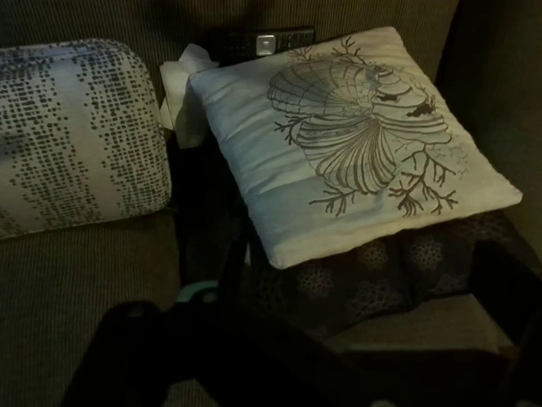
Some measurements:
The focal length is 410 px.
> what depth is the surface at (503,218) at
67.1 cm
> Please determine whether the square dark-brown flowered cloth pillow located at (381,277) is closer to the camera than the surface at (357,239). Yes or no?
no
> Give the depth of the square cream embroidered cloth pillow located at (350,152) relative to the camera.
58.1 cm
